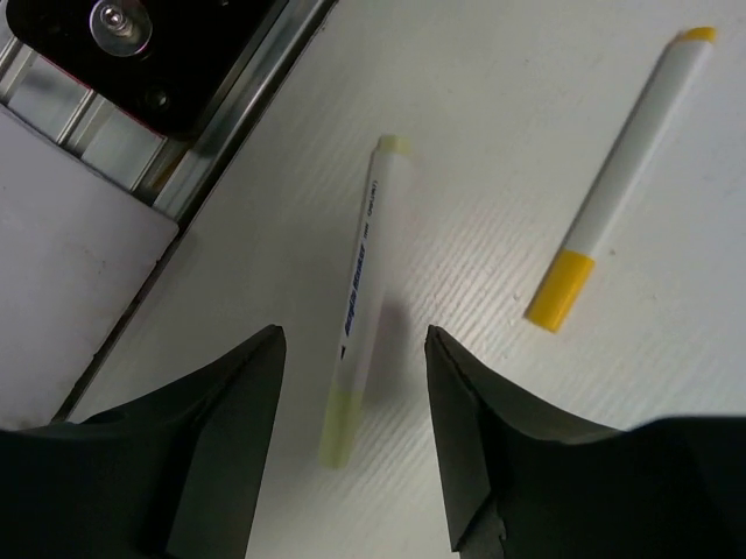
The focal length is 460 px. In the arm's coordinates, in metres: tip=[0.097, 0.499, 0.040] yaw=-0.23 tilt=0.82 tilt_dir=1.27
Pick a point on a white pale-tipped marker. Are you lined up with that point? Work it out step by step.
White pale-tipped marker: at (364, 297)
Where the gripper would land if lowered vertically: (351, 325)
Error right in the image ≈ 0.005 m
Error up in the image ≈ 0.010 m
Image right, in the arm's axes = (cos(yaw), sin(yaw)) = (cos(-0.23), sin(-0.23)) = (0.974, -0.228)
Image up, in the arm's axes = (-sin(yaw), cos(yaw)) = (0.228, 0.974)
Move = error right × image right + error up × image up = 0.005 × (0.974, -0.228) + 0.010 × (0.228, 0.974) = (0.007, 0.009) m
New position = tip + move = (0.097, 0.499) + (0.007, 0.009) = (0.104, 0.508) m
Length of the move = √(0.007² + 0.009²) = 0.011 m
Lined up (within 0.02 m)? 0.011 < 0.02, so yes
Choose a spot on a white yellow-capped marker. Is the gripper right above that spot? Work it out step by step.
White yellow-capped marker: at (624, 163)
Where the gripper would land if lowered vertically: (351, 325)
Error right in the image ≈ 0.103 m
Error up in the image ≈ 0.063 m
Image right, in the arm's axes = (cos(yaw), sin(yaw)) = (cos(-0.23), sin(-0.23)) = (0.974, -0.228)
Image up, in the arm's axes = (-sin(yaw), cos(yaw)) = (0.228, 0.974)
Move = error right × image right + error up × image up = 0.103 × (0.974, -0.228) + 0.063 × (0.228, 0.974) = (0.115, 0.038) m
New position = tip + move = (0.097, 0.499) + (0.115, 0.038) = (0.212, 0.537) m
Length of the move = √(0.115² + 0.038²) = 0.121 m
Lined up (within 0.02 m)? 0.121 ≥ 0.02, so no
